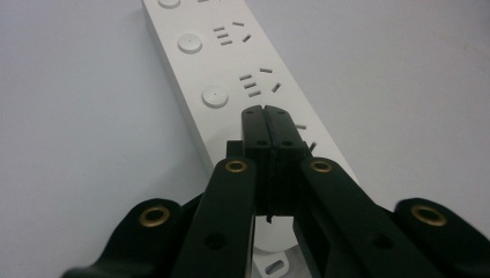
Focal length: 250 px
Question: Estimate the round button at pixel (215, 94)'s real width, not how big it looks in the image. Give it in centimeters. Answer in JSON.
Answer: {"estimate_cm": 1.4}

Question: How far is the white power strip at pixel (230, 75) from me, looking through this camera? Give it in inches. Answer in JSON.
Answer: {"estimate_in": 6.0}

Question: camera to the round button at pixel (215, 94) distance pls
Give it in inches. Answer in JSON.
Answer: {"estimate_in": 5.7}

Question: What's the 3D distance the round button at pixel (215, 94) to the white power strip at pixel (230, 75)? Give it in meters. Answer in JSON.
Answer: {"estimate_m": 0.017}

